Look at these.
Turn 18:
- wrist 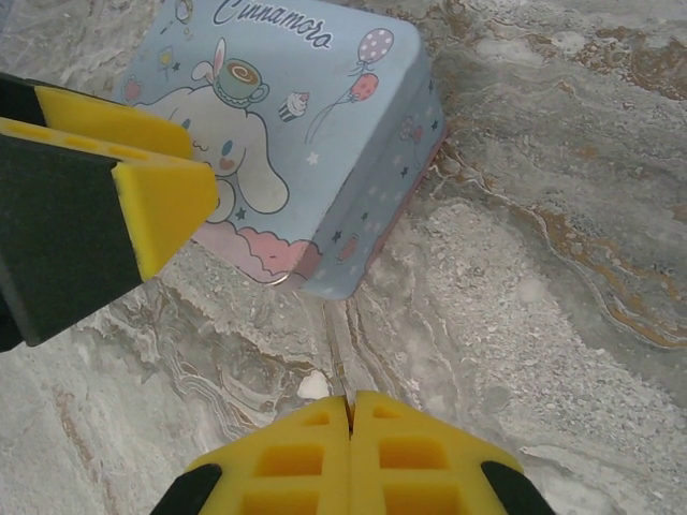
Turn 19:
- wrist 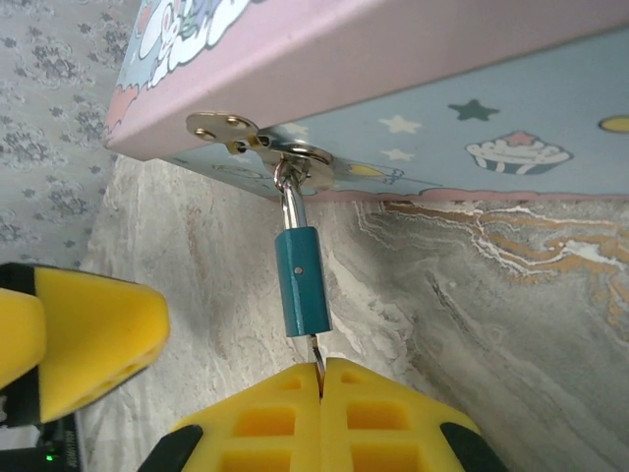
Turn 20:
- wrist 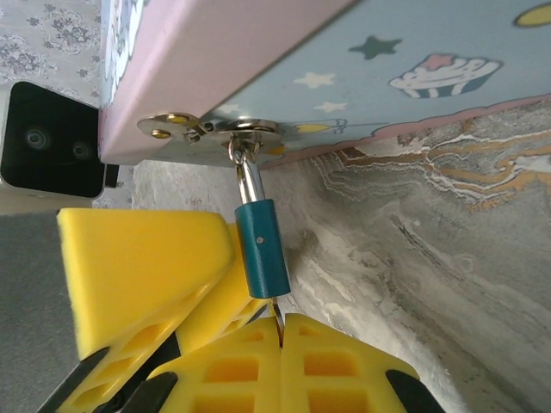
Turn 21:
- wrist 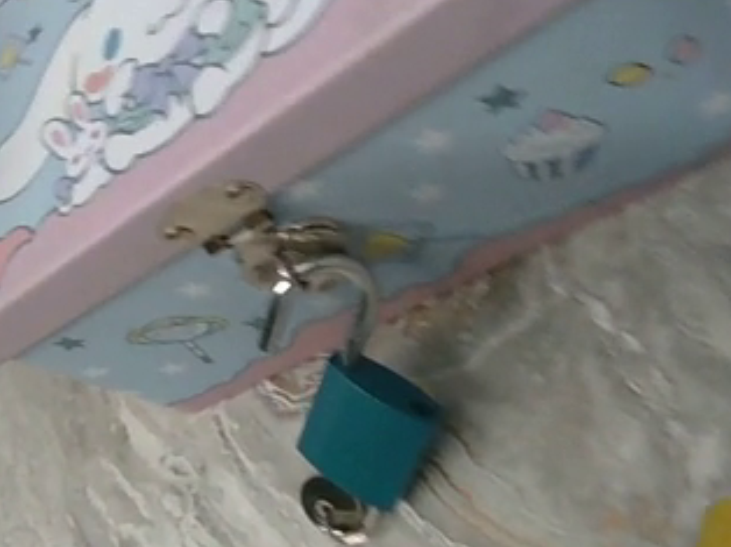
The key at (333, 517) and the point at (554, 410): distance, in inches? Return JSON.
{"value_in": 2.1}
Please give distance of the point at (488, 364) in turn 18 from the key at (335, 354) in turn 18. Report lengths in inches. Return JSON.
{"value_in": 3.3}
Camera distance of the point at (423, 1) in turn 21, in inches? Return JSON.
{"value_in": 4.9}
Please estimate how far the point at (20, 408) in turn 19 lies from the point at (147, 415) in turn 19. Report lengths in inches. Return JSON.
{"value_in": 4.8}
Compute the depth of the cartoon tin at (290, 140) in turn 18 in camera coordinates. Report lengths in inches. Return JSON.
{"value_in": 7.4}
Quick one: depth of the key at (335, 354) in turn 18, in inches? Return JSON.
{"value_in": 9.3}
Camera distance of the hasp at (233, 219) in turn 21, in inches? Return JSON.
{"value_in": 6.3}
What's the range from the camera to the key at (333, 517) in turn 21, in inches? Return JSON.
{"value_in": 7.8}
